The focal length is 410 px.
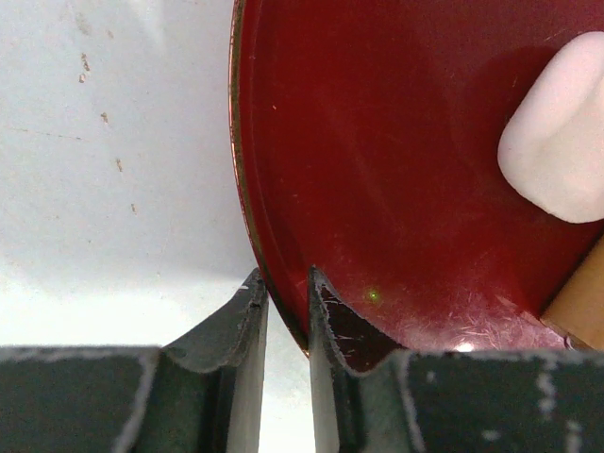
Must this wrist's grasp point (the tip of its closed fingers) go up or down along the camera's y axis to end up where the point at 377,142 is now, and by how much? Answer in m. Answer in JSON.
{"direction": "up", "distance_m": 0.050}

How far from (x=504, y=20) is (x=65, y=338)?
196 millimetres

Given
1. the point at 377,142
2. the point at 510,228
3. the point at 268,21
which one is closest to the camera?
the point at 268,21

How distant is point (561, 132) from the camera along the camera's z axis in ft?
0.51

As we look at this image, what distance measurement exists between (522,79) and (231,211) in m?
0.13

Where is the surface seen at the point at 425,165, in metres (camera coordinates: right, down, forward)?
(0.048, -0.024, 0.159)

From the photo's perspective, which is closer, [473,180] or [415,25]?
[415,25]

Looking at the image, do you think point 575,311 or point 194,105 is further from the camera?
point 575,311

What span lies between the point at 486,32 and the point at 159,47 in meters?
0.12

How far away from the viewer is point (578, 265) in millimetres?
199

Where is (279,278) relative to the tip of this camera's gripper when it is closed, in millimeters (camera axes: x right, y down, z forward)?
(-3, -1, -5)

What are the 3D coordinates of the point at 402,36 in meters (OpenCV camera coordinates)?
(0.035, -0.067, 0.143)

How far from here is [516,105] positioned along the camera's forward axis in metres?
0.17

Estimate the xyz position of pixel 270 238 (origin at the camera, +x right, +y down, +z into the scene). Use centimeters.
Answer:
(-1.1, 0.4, 14.3)

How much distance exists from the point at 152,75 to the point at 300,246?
7.5 centimetres

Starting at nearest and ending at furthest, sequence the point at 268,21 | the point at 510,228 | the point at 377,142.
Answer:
the point at 268,21, the point at 377,142, the point at 510,228

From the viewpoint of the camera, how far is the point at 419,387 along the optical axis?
3.2 cm

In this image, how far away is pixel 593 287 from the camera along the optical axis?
0.18m

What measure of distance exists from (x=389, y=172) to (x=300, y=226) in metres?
0.04

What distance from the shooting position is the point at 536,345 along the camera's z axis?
205 mm

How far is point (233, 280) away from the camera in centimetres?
15.0

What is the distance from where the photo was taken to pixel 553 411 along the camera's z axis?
0.03 m

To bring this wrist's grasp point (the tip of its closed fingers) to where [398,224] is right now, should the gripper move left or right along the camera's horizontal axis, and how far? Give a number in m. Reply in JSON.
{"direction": "right", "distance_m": 0.043}

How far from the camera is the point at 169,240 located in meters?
0.14

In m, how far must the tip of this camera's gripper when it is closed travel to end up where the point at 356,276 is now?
0.03

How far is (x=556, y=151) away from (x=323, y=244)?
0.321 feet

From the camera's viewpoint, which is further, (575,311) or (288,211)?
(575,311)
